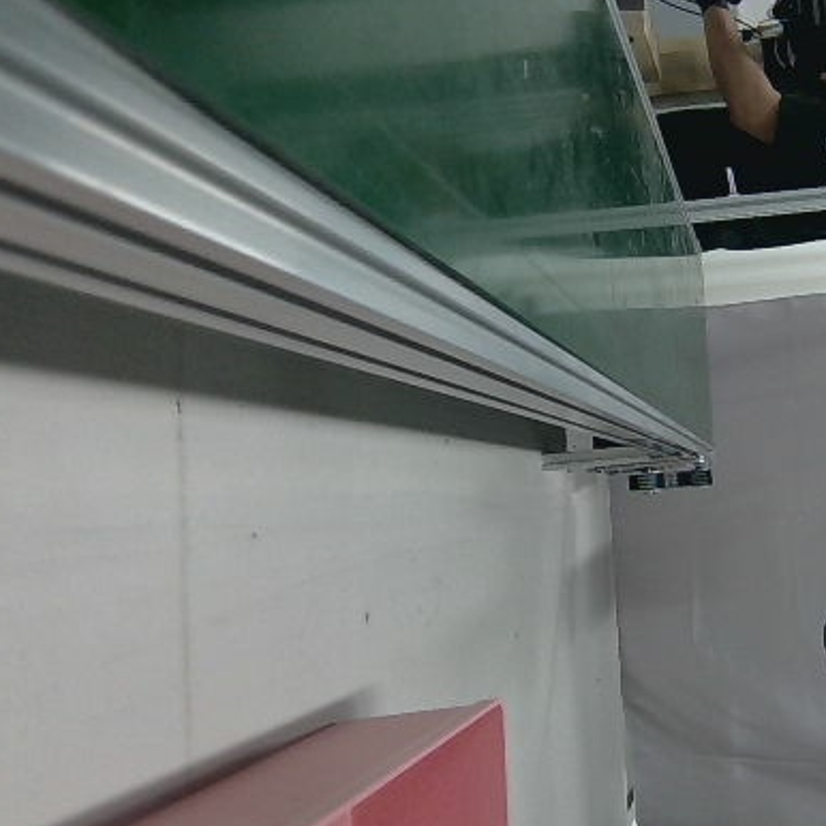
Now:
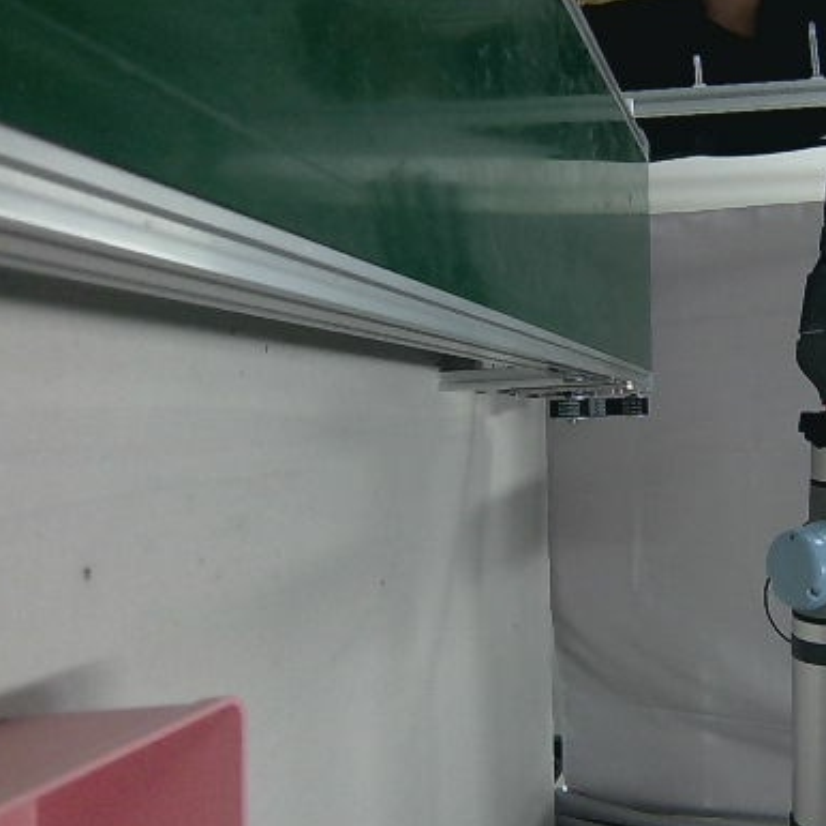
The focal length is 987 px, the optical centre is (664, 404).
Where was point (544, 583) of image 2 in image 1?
[614, 641]
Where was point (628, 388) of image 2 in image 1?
[698, 462]
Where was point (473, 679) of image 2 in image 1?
[573, 724]
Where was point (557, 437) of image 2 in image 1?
[622, 510]
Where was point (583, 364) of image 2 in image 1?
[687, 445]
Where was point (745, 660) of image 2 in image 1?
[799, 705]
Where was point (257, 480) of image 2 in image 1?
[446, 547]
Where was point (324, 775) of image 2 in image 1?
hidden
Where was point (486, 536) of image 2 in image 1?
[576, 597]
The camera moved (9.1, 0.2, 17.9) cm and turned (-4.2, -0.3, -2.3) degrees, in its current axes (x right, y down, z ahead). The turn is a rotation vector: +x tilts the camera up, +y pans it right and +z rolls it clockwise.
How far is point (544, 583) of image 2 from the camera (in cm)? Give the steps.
In image 1: (614, 641)
Lens distortion: small
Without the rotation = (614, 641) rotated by (4.2, 0.3, 2.3) degrees = (612, 564)
Disparity in x = 612 - 544 = 68 px
Pixels from centre = 612 - 664 = -52 px
Depth = (focal length * move right - pixels from centre * move ahead) / disparity = (987 * 9.1 - (-52) * 17.9) / 68 = (8981.7 - (-930.8)) / 68 = 9912.5 / 68 = 145.8 cm
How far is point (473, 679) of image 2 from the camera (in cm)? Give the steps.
In image 1: (573, 724)
Lens distortion: small
Without the rotation = (573, 724) rotated by (4.2, 0.3, 2.3) degrees = (569, 642)
Disparity in x = 569 - 473 = 96 px
Pixels from centre = 569 - 664 = -95 px
Depth = (focal length * move right - pixels from centre * move ahead) / disparity = (987 * 9.1 - (-95) * 17.9) / 96 = (8981.7 - (-1700.5)) / 96 = 10682.2 / 96 = 111.3 cm
